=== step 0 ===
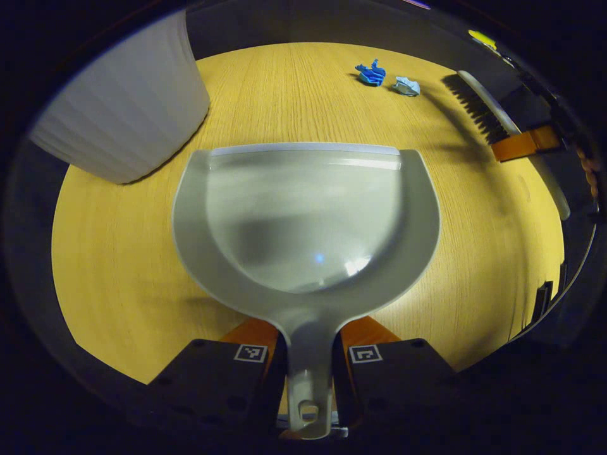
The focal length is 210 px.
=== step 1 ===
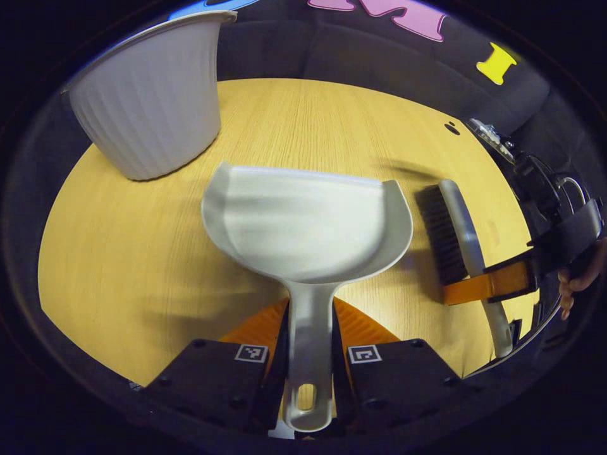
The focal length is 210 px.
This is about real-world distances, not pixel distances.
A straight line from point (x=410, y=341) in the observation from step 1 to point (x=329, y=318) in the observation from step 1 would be two inches long.
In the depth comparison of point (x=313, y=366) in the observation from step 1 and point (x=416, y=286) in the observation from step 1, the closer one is point (x=313, y=366) in the observation from step 1.
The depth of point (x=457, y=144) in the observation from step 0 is eight inches.
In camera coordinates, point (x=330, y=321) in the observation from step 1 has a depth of four inches.
